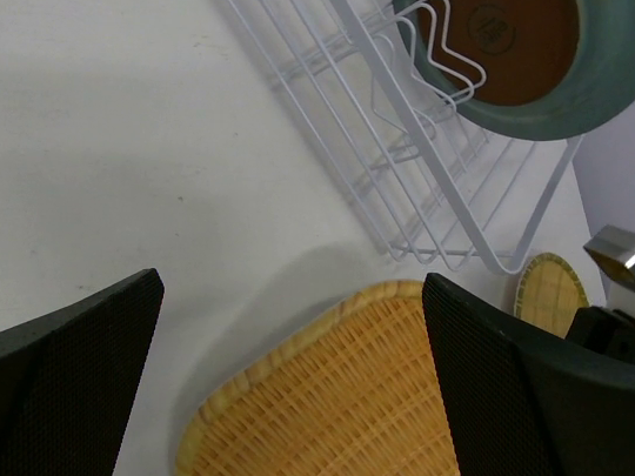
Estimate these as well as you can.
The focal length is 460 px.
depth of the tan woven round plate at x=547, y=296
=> Around 52.7 centimetres.
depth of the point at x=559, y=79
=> Around 32.1 centimetres.
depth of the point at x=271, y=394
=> Around 28.3 centimetres.
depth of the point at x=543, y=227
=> Around 56.4 centimetres.
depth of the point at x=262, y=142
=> Around 32.3 centimetres.
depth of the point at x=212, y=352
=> Around 27.9 centimetres.
